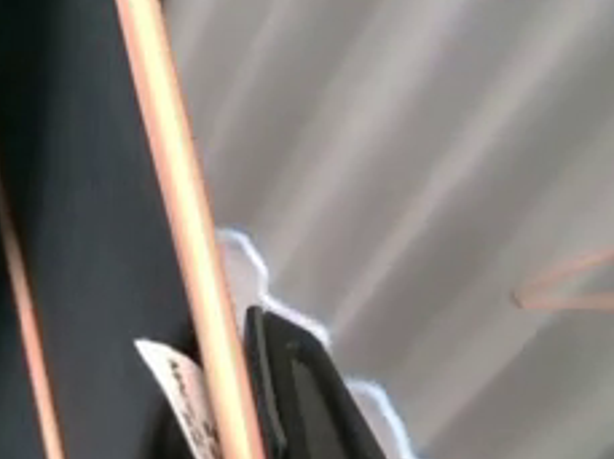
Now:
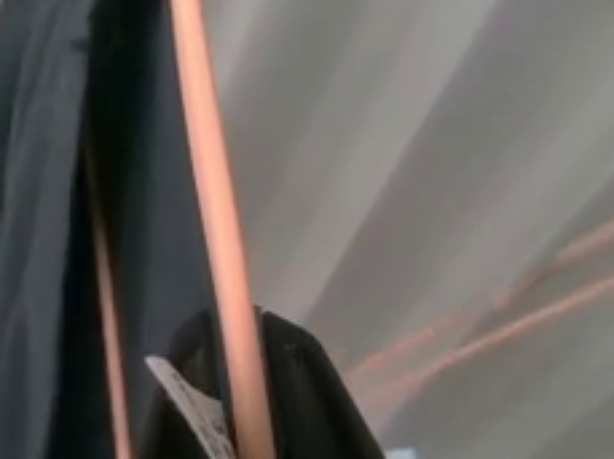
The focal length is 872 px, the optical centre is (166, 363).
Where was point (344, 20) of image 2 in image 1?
[573, 152]
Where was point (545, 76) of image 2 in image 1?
out of view
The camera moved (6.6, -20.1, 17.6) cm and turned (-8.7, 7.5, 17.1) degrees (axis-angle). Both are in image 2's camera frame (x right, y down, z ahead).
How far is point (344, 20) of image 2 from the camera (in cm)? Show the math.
In image 1: (573, 152)
Lens distortion: small
With the camera's turn undone = (573, 152) rotated by (8.7, -7.5, -17.1) degrees = (363, -77)
Shift in y = -77 - 20 = -97 px
Pixels from centre = -77 - 363 = -440 px
Depth = (focal length * move down - pixels from centre * move ahead) / shift = (872 * (-20.1) - (-440) * 17.6) / (-97) = (-17527.2 - (-7744)) / (-97) = -9783.2 / (-97) = 100.9 cm
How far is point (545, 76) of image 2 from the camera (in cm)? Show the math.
In image 1: out of view, so can't triangulate
Estimated depth ≈ 90.2 cm
